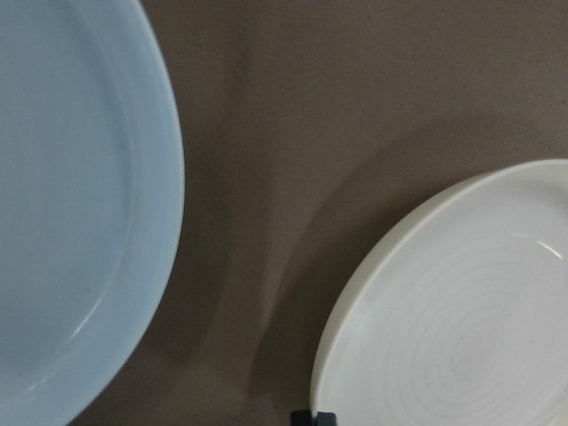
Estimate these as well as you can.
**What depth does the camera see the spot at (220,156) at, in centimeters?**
13.9 centimeters

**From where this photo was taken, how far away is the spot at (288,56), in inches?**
5.5 inches

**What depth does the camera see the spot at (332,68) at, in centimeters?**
14.4 centimeters

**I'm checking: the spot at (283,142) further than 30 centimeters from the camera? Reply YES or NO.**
NO

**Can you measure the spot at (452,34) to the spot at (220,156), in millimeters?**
98 millimeters

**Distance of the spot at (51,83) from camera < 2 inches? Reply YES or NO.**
NO

